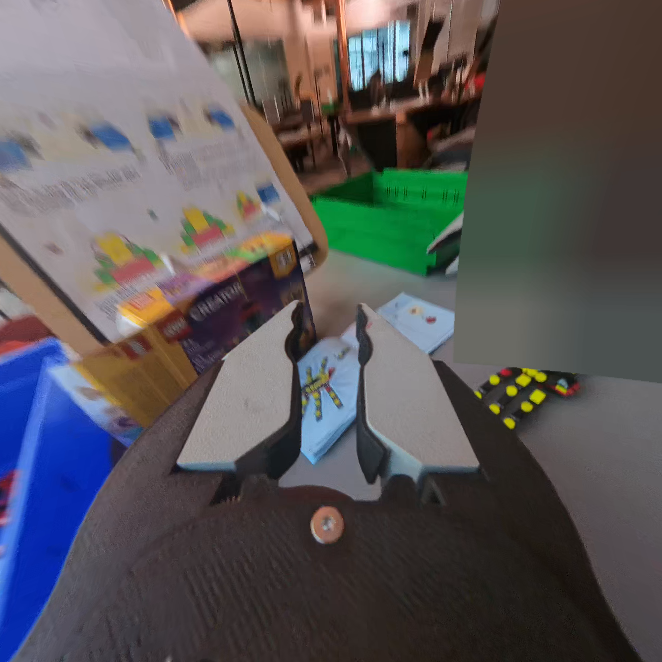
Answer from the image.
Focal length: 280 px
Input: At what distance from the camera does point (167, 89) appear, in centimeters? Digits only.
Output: 30.8
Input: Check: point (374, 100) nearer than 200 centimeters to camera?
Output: no
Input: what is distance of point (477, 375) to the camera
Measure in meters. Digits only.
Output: 0.289
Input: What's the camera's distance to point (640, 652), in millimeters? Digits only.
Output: 142
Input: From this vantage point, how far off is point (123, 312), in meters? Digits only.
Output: 0.208
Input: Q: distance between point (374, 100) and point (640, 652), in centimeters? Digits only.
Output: 434.3
